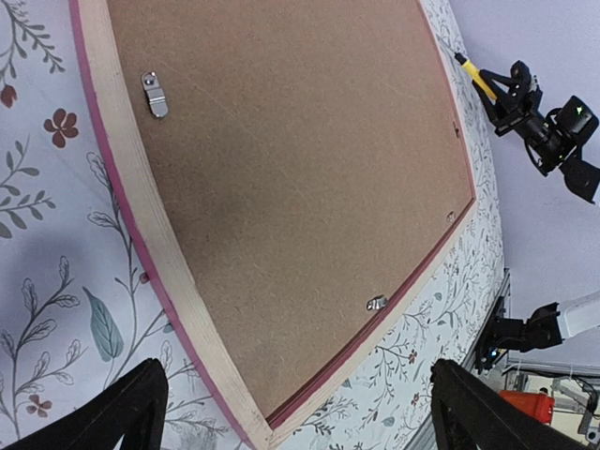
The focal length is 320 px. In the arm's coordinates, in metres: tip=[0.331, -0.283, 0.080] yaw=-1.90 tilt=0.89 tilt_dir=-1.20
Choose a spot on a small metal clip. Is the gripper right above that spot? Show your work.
Small metal clip: at (157, 100)
Where the gripper would land: (212, 341)
Gap right in the image ≈ -0.029 m
Gap up in the image ≈ 0.109 m
Image right, in the arm's axes = (cos(yaw), sin(yaw)) = (cos(-1.90), sin(-1.90)) = (-0.323, -0.946)
Image up, in the arm's axes = (-sin(yaw), cos(yaw)) = (0.946, -0.323)
Move = gap right × image right + gap up × image up = -0.029 × (-0.323, -0.946) + 0.109 × (0.946, -0.323) = (0.112, -0.008) m
Target = tip + move = (0.331, -0.283) + (0.112, -0.008) = (0.443, -0.291) m
Distance to move = √(0.112² + (-0.008)²) = 0.112 m
Lined up (within 0.02 m)? 0.112 ≥ 0.02, so no
